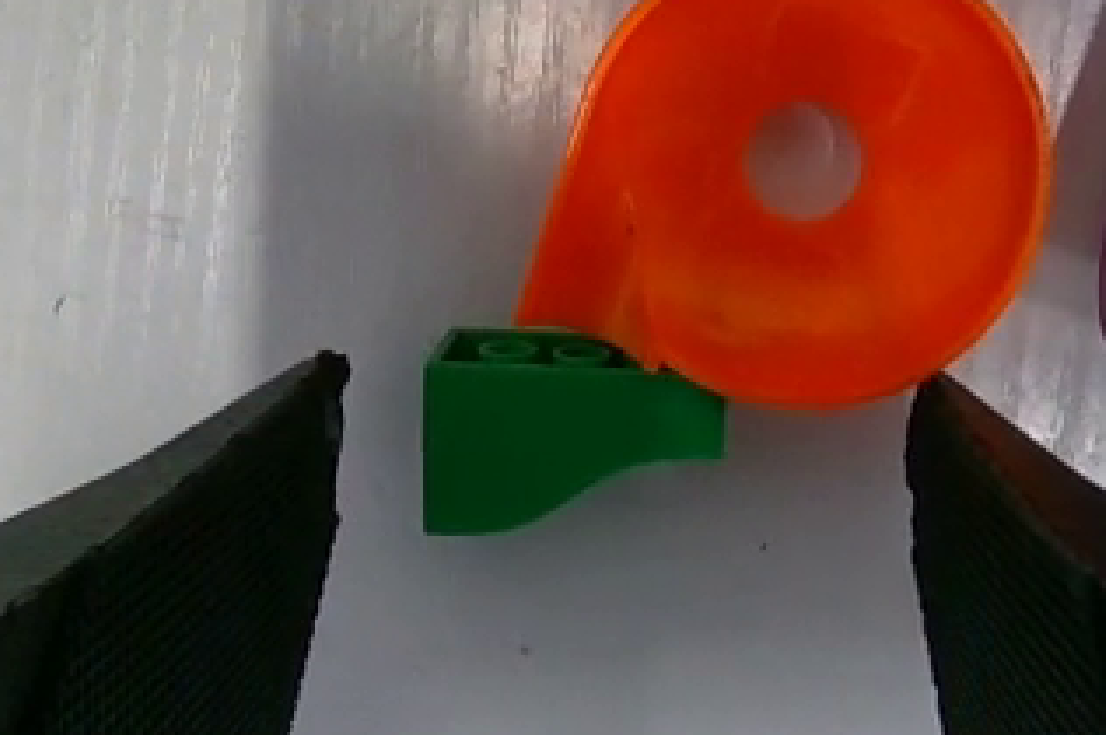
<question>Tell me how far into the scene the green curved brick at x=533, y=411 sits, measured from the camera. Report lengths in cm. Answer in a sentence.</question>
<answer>The camera is separated from the green curved brick at x=533, y=411 by 14.3 cm.</answer>
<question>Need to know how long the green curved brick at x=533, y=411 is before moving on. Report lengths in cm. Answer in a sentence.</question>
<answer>The maximum extent of the green curved brick at x=533, y=411 is roughly 3.1 cm.</answer>
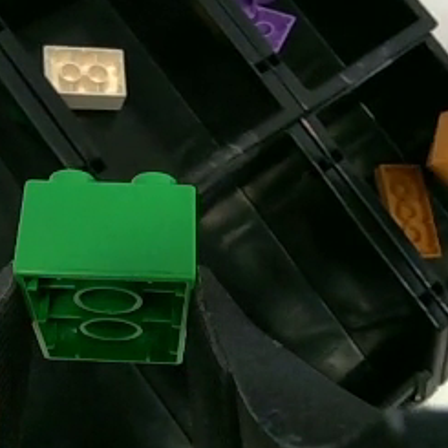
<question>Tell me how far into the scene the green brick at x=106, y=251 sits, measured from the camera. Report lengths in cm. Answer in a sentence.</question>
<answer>The camera is separated from the green brick at x=106, y=251 by 12.7 cm.</answer>
